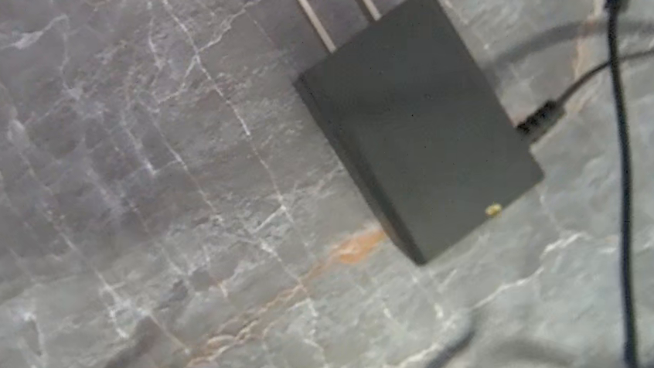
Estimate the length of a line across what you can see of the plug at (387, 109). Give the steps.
Physical size ≈ 3.5 cm
Endpoints: (332, 145), (472, 56)
Size in the image = sqrt((472 - 332)^2 + (145 - 56)^2) = 166 px
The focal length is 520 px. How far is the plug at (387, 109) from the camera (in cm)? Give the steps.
Depth = focal length * physical size / size in the image = 520 * 3.5 / 166 = 11.0 cm
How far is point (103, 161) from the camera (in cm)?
13.8
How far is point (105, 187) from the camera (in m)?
0.138
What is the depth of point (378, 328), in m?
0.140
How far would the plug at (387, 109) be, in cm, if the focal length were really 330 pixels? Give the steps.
Depth = focal length * physical size / size in the image = 330 * 3.5 / 166 = 7.0 cm
